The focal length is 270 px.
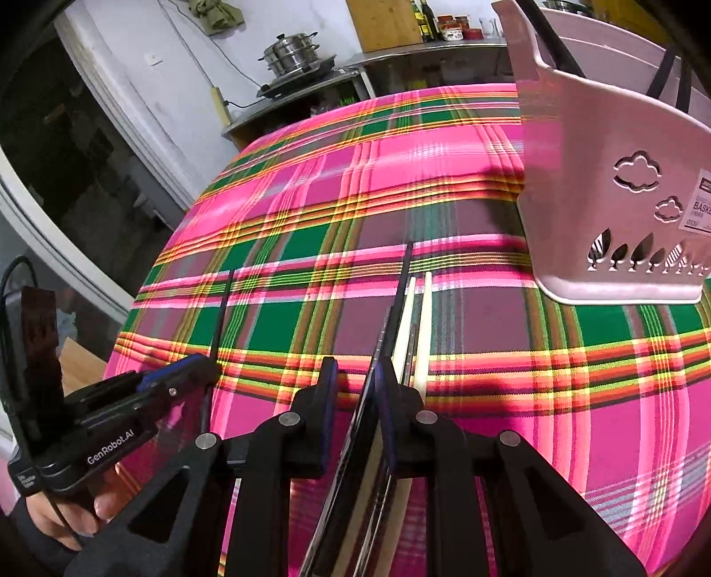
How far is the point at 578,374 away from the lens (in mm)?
91

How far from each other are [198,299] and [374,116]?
1.127 feet

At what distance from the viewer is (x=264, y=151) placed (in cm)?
42.9

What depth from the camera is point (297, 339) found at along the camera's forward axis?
6.47 inches

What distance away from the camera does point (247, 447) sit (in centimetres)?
6.9

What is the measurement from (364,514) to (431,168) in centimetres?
24.4

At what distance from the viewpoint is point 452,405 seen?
0.110m

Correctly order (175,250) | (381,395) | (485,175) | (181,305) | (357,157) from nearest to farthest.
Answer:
(381,395) → (485,175) → (181,305) → (357,157) → (175,250)

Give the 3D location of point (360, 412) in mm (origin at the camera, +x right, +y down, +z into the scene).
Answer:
(3, 56, 124)

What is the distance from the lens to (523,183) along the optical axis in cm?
16.6

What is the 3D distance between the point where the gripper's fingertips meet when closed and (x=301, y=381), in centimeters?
3.7

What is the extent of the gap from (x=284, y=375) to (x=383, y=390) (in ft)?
0.258

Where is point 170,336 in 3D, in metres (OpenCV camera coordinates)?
(-0.179, 0.037, 0.221)

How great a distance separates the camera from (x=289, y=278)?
198 mm

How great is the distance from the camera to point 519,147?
0.622ft

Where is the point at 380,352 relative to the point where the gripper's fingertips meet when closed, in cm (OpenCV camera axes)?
(1.2, -0.9, 0.9)

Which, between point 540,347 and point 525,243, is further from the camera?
point 525,243

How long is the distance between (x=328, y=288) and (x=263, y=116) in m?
1.424

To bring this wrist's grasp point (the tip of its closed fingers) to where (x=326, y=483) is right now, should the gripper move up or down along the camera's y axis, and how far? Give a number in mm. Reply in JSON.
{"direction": "down", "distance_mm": 53}

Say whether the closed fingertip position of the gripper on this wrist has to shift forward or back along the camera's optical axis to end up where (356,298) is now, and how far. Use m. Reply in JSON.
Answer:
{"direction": "forward", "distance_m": 0.036}

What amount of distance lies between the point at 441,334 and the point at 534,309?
51 millimetres

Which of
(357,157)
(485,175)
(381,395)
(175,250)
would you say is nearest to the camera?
(381,395)

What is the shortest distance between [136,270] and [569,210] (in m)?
3.246

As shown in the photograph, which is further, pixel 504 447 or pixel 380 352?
pixel 380 352

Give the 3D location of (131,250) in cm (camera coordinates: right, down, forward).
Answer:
(-259.8, -55.4, 237.3)

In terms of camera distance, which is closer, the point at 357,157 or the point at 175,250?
the point at 357,157

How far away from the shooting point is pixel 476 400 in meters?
0.107
